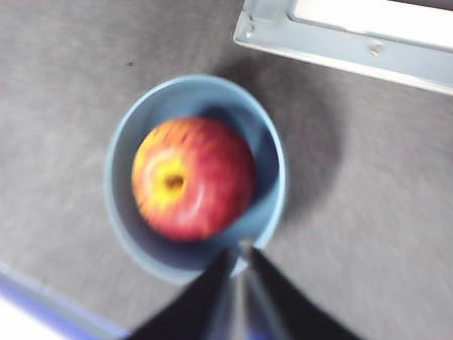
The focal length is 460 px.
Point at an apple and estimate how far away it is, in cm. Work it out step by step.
Pixel: (192, 176)
Edges: (131, 183), (254, 173)
Apparent size = sqrt((254 - 131)^2 + (183 - 173)^2) = 123 px
Physical size: about 7.5 cm
Distance = focal length * physical size / apparent size = 460 * 7.5 / 123 = 28.0 cm
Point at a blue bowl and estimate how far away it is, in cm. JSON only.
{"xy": [212, 96], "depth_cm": 29.0}
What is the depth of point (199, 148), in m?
0.26
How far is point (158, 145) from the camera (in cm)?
26.6
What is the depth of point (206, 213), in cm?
25.9
